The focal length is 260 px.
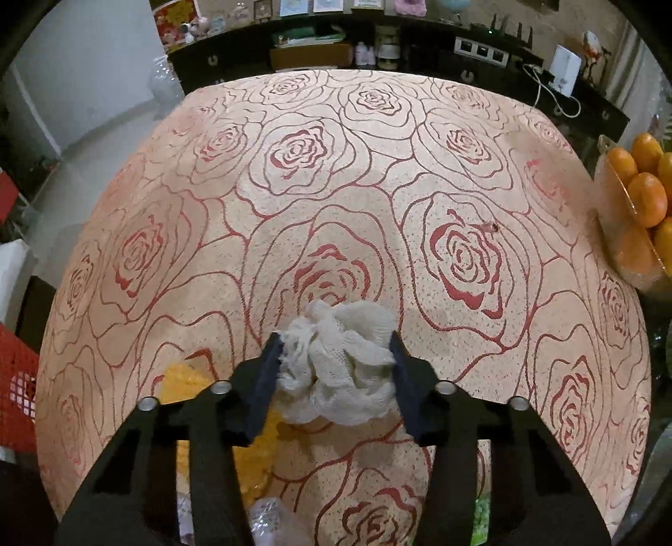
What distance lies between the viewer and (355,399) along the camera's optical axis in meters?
0.097

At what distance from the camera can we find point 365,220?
173 millimetres

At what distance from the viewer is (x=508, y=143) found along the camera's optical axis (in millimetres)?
217

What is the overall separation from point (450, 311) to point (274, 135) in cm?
22.5

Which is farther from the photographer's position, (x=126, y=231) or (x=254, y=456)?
(x=126, y=231)

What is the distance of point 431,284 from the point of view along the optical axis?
0.149 meters

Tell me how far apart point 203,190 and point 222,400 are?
0.628ft

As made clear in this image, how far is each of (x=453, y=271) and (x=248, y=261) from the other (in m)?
0.132

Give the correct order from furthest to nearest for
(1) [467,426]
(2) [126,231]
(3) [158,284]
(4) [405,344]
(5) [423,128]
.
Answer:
1. (5) [423,128]
2. (2) [126,231]
3. (3) [158,284]
4. (4) [405,344]
5. (1) [467,426]

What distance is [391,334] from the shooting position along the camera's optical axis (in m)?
0.113

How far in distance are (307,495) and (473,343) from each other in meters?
0.125

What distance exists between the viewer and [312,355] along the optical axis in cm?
10.5

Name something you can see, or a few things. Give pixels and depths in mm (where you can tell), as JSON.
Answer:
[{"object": "clear crinkled wrapper", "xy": [269, 521]}, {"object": "yellow scrap", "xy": [189, 378], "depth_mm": 113}, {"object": "crumpled white tissue wad", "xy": [340, 366], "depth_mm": 101}]

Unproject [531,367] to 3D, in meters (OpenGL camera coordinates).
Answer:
(0.123, -0.056, -0.119)

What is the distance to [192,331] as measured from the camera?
0.471 ft

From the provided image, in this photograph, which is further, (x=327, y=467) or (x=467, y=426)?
(x=327, y=467)

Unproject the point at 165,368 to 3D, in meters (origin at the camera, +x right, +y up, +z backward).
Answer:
(-0.107, -0.058, -0.133)

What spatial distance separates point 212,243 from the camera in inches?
6.78
